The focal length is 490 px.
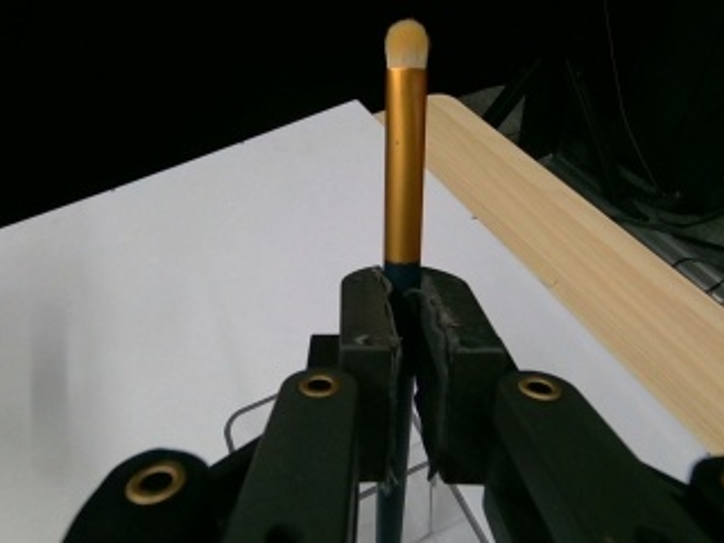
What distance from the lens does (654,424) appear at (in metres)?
0.261

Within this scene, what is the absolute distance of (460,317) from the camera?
8.2 cm

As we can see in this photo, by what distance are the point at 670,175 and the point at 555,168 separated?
0.287 m

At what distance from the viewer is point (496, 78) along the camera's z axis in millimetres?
1293

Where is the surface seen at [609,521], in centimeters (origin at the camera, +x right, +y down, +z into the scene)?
(2.4, 2.4, 4.7)

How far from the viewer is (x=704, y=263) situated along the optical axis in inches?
49.19

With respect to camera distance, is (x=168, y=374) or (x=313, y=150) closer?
(x=168, y=374)

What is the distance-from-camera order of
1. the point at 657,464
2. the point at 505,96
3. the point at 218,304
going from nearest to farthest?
the point at 657,464 < the point at 218,304 < the point at 505,96

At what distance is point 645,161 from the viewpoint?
1277 millimetres

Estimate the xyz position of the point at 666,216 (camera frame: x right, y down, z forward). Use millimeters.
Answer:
(826, -151, 1349)

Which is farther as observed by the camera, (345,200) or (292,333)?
(345,200)

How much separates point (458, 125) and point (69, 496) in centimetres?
43.1

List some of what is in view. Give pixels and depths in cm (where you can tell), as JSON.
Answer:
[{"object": "makeup brush", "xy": [403, 159]}, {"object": "organiser", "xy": [247, 421], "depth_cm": 28.1}]

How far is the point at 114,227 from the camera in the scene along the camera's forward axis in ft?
1.313

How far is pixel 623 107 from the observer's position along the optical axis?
1.228 meters

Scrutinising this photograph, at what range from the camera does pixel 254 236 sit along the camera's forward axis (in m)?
0.380

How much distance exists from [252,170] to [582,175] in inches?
48.47

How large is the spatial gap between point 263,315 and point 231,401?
6.3 cm
